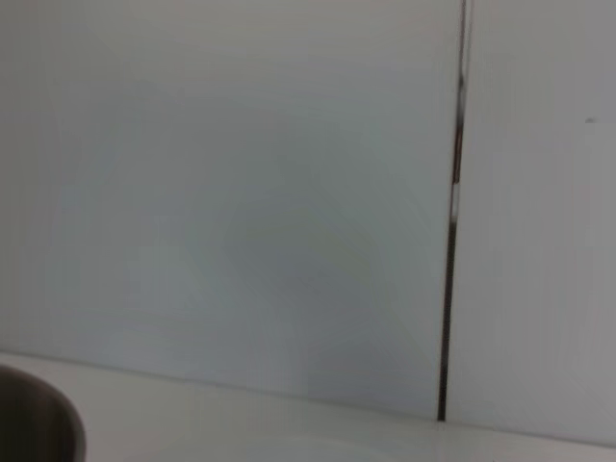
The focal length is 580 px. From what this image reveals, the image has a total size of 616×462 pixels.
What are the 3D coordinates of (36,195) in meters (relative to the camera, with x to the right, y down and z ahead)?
(-0.217, -0.028, 0.458)

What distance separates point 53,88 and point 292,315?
249mm

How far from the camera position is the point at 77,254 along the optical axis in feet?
1.502

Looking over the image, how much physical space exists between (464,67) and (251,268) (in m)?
0.199

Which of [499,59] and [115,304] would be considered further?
[115,304]

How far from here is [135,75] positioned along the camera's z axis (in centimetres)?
42.8

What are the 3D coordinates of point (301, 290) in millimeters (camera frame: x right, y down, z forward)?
(-9, 42, 424)

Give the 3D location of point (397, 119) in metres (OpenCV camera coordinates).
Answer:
(0.053, -0.072, 0.375)

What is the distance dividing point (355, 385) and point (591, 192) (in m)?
0.205

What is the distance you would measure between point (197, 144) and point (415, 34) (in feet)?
0.545

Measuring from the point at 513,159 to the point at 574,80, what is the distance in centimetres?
5.6

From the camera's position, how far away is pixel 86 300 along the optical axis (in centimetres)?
46.3

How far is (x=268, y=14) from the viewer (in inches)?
15.21

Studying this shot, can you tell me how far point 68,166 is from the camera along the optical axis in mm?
445

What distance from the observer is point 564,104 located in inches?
13.90

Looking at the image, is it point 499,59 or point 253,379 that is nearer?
point 499,59

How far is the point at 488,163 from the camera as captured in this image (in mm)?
371

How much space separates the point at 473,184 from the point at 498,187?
0.015 meters

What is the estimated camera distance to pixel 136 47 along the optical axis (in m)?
0.425

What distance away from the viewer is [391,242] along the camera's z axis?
400mm
